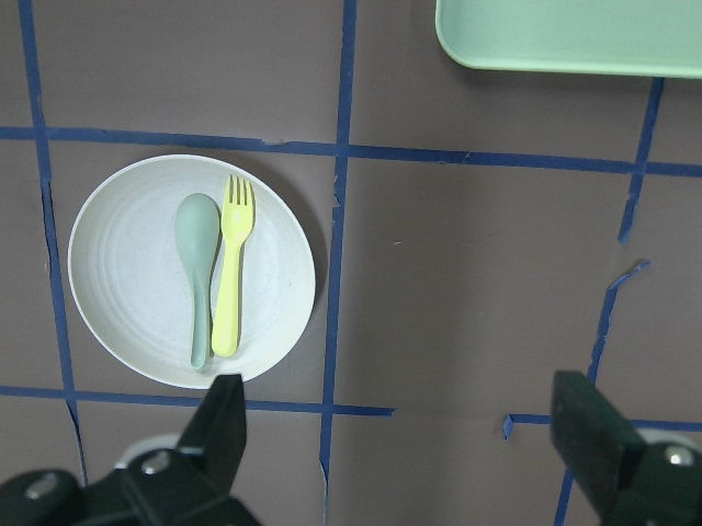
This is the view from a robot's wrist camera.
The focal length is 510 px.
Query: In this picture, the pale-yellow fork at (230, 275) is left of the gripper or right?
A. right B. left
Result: B
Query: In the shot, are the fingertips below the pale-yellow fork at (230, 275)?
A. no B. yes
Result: B
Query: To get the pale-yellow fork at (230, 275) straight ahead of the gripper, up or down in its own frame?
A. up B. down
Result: B
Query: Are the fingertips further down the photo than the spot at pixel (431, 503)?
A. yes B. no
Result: B
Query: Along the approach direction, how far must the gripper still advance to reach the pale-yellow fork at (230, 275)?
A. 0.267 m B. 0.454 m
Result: A
